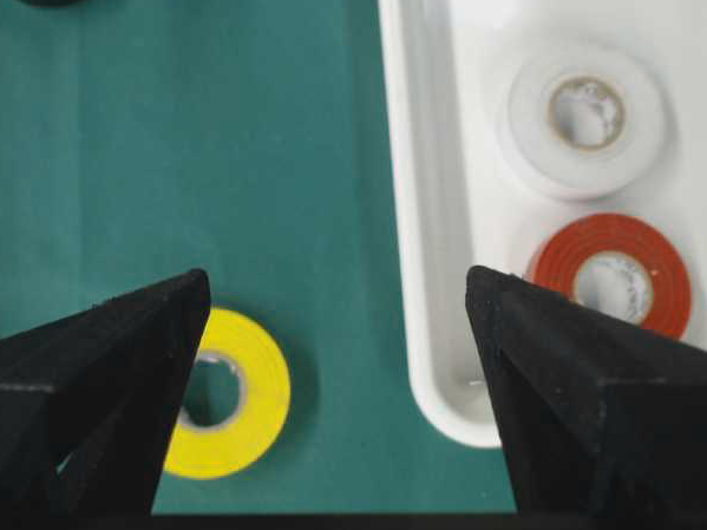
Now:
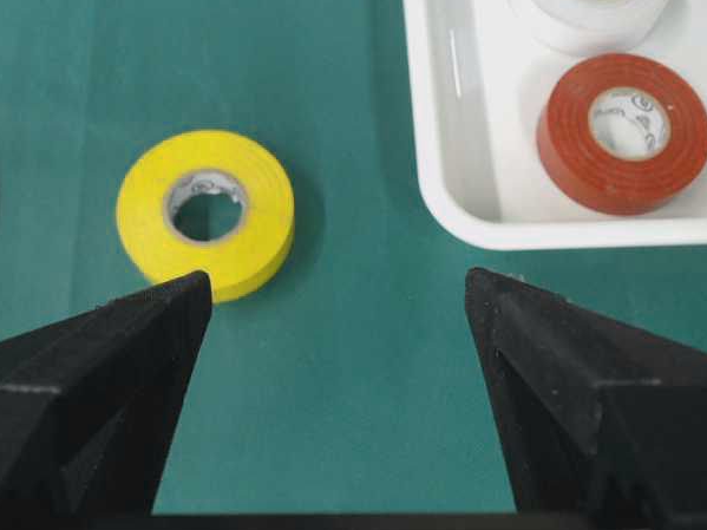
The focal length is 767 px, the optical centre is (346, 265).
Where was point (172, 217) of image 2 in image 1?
hidden
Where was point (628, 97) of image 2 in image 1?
[613, 262]
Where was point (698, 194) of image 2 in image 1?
hidden
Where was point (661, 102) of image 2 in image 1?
[646, 266]
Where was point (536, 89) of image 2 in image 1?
[524, 238]
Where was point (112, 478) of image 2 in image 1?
on the gripper
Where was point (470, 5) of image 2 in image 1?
[460, 144]
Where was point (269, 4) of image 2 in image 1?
[256, 146]
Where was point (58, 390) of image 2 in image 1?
on the gripper
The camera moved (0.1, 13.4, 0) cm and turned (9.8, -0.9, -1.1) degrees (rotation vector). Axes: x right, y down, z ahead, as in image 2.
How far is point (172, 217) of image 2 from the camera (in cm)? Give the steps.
In image 1: hidden, so can't triangulate
Estimated depth ≈ 32.6 cm
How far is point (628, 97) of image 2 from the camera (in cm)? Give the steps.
In image 1: (613, 262)
Lens distortion: small
Corrected for the turn = (613, 262) rotated by (-9.8, 0.9, 1.1) degrees = (629, 400)
Disparity in y = 400 - 97 = 303 px
Pixels from centre = 400 - 265 = 135 px
Depth = (focal length · move down - pixels from centre · move ahead) / disparity = (767 · 13.4 - 135 · 0) / 303 = (10277.8 - 0) / 303 = 10277.8 / 303 = 33.9 cm
